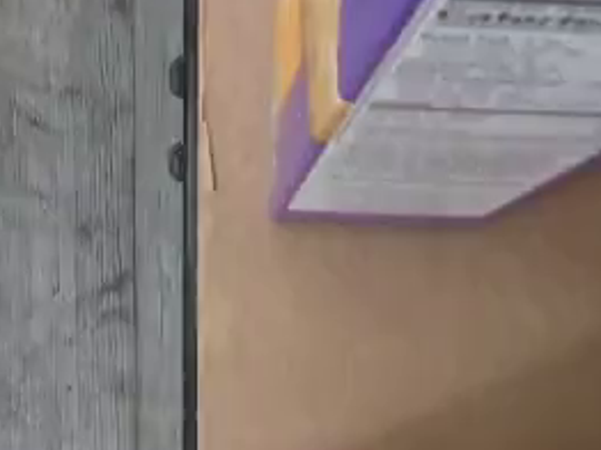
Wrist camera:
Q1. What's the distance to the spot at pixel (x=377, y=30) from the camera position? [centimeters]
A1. approx. 15.1 cm

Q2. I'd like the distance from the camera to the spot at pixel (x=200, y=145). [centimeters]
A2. approx. 31.2 cm

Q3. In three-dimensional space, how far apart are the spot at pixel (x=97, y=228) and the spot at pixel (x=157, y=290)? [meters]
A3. approx. 0.023 m

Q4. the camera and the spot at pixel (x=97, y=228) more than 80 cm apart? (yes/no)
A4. no

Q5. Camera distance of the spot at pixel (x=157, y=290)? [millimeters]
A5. approx. 374 mm

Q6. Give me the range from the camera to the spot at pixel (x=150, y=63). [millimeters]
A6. approx. 381 mm

